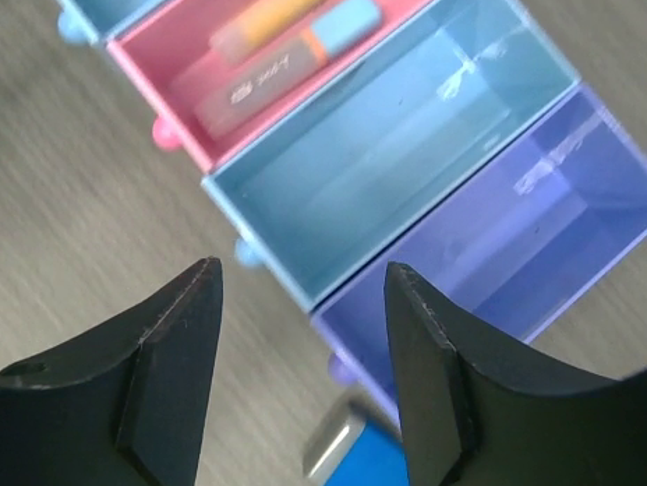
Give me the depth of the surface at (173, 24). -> Around 25 cm
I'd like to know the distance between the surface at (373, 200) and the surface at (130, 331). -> Around 23 cm
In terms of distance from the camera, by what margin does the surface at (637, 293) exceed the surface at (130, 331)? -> Around 23 cm
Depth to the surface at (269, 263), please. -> Around 24 cm
